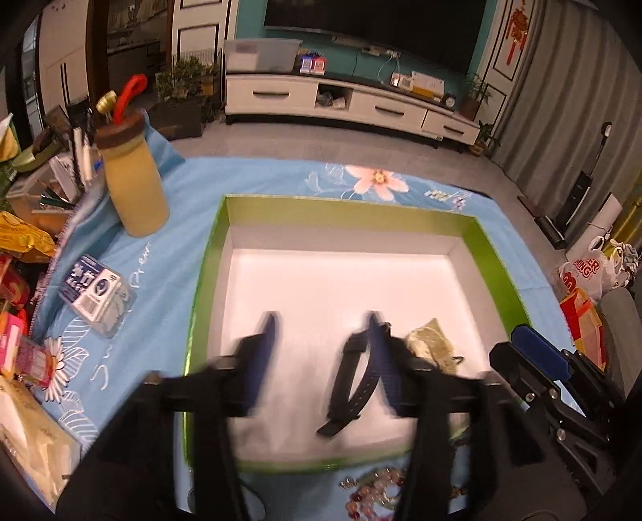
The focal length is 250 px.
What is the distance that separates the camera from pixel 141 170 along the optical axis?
8.03 inches

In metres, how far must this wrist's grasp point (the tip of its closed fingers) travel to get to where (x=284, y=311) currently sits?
0.097

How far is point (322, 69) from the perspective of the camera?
130.3 centimetres

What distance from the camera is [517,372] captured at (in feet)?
0.298

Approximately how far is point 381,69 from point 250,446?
2173 mm

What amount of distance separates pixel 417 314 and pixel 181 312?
0.234 metres

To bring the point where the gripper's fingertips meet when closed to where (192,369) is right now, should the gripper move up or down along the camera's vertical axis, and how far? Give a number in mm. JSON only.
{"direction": "down", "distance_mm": 31}

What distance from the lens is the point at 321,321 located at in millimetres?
220

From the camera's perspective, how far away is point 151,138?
26.0cm

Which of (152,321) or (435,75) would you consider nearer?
(152,321)

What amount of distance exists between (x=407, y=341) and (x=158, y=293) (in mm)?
236

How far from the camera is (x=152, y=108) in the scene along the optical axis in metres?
1.131

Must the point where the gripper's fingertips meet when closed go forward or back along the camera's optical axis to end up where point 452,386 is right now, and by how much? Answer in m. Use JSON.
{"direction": "back", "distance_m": 0.065}

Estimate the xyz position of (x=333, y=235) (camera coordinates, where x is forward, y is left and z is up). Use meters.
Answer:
(0.252, -0.012, 0.020)

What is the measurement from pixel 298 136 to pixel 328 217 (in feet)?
4.695

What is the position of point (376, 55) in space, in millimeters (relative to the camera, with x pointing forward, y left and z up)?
(1402, -424, 1534)

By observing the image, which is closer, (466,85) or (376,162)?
(376,162)

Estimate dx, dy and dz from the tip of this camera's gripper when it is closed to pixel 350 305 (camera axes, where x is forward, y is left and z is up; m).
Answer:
(0.105, -0.029, -0.015)

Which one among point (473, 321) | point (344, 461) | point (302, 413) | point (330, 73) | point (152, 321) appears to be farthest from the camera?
point (330, 73)

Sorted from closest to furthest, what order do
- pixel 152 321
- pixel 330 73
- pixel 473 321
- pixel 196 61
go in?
1. pixel 152 321
2. pixel 473 321
3. pixel 196 61
4. pixel 330 73

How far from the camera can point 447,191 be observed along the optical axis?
425 millimetres

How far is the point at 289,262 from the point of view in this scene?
0.837 feet

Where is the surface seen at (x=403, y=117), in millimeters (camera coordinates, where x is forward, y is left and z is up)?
(1565, -612, 1024)

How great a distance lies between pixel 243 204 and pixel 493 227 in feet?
1.422

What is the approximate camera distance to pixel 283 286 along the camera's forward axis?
0.778ft

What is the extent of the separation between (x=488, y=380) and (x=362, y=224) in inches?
7.69
